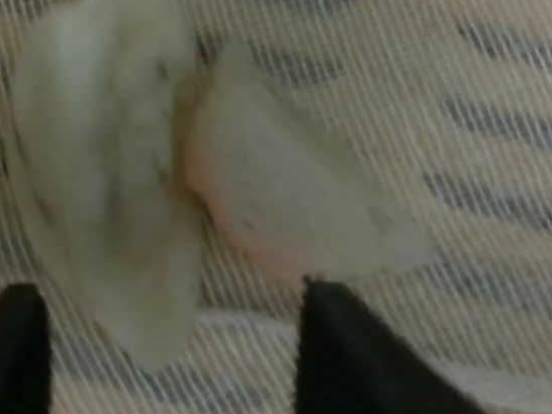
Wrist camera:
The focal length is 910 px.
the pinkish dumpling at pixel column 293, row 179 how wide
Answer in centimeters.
2.5 cm.
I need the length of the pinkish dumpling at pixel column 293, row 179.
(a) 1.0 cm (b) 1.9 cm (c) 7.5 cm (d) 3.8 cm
d
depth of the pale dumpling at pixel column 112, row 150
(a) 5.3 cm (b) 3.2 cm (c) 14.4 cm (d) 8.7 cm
c
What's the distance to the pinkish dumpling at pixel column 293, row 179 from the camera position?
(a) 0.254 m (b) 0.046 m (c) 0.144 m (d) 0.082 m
c
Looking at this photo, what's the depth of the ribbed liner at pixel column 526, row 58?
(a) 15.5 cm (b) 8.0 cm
a
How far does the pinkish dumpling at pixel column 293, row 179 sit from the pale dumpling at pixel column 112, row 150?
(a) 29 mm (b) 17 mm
a
